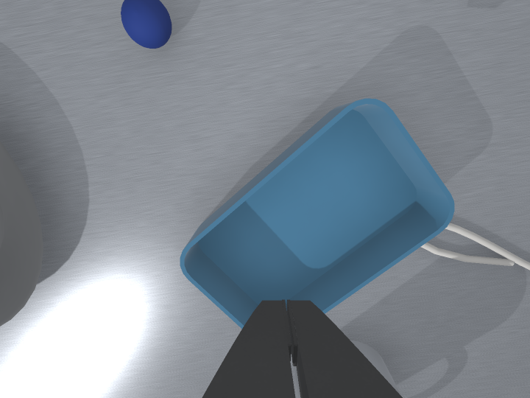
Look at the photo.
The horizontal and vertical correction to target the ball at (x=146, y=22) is 3 inches to the left and 5 inches up.
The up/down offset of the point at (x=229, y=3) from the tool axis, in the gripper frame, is 6 inches up.
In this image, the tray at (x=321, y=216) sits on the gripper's right.
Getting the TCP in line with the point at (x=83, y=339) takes 7 inches to the left and 5 inches down.
